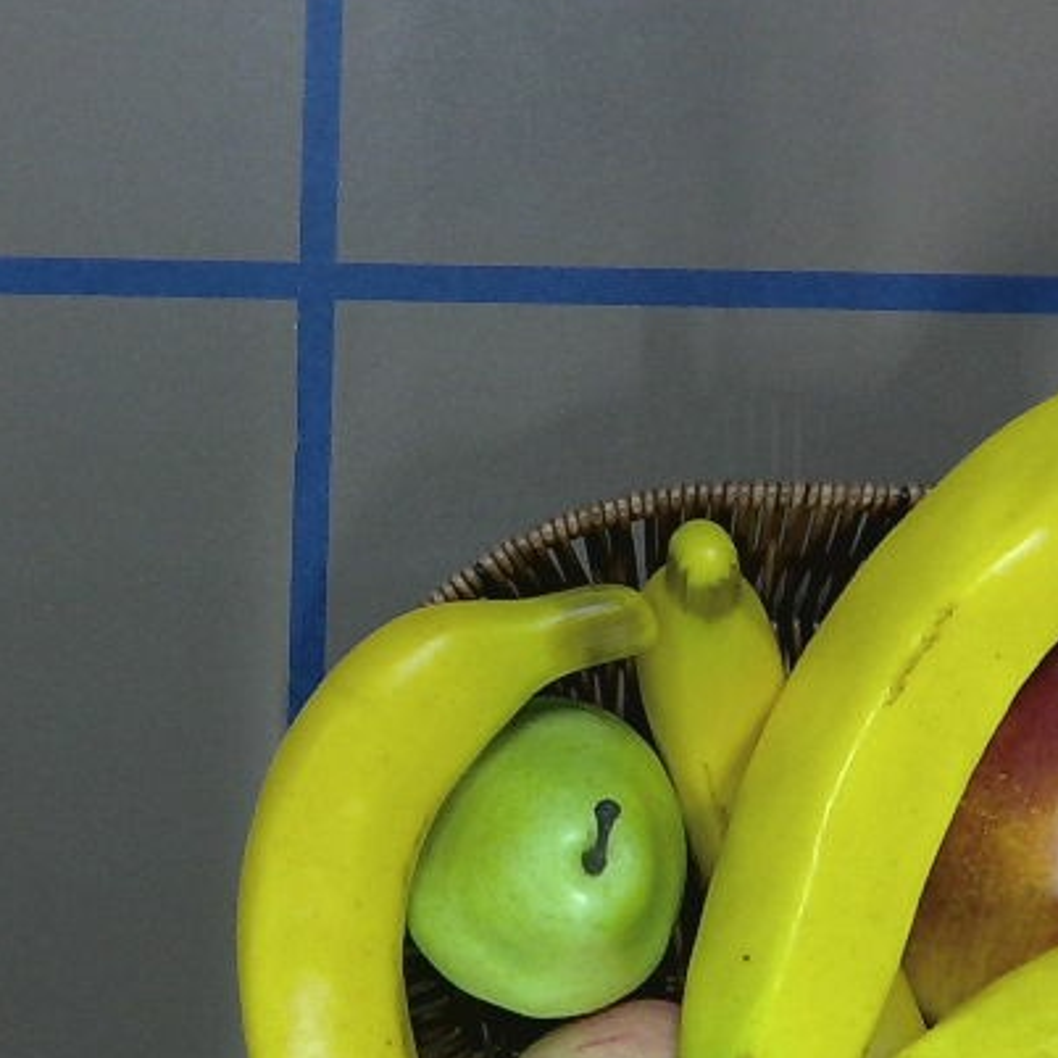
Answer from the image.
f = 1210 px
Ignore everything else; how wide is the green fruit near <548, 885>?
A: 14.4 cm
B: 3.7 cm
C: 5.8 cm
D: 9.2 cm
C
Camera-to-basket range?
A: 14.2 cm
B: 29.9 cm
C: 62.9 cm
B
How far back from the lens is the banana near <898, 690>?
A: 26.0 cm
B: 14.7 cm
A
